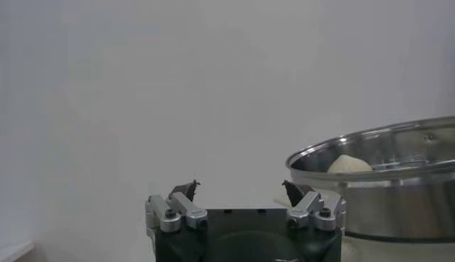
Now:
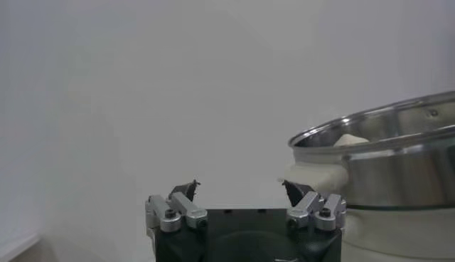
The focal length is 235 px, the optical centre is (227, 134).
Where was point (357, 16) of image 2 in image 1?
[358, 33]
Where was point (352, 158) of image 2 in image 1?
[348, 186]
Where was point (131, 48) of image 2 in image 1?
[132, 57]
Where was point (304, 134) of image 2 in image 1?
[301, 153]
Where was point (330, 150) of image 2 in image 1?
[327, 176]
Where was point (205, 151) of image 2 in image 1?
[202, 162]
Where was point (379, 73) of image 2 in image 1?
[378, 90]
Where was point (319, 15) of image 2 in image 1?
[320, 31]
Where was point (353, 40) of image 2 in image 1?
[353, 56]
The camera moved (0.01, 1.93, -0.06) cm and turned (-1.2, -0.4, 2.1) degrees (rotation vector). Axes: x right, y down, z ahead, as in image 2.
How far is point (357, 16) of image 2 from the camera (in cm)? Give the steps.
In image 1: (358, 33)
Lens distortion: small
Corrected for the turn = (358, 33) rotated by (1.2, 0.4, -2.1) degrees = (357, 22)
Parallax in y = 22 - 16 = 6 px, too small to triangulate
Depth by eye ≈ 70.1 cm
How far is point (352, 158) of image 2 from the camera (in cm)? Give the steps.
In image 1: (348, 186)
Lens distortion: small
Corrected for the turn = (348, 186) rotated by (1.2, 0.4, -2.1) degrees = (351, 177)
Parallax in y = 177 - 158 = 19 px
Pixels from centre = 177 - 134 = 43 px
Depth = (focal length * move down - pixels from centre * move ahead) / parallax = (235 * 1.93 - 43 * (-0.06)) / 19 = (453.55 - (-2.58)) / 19 = 456.13 / 19 = 24.0 cm
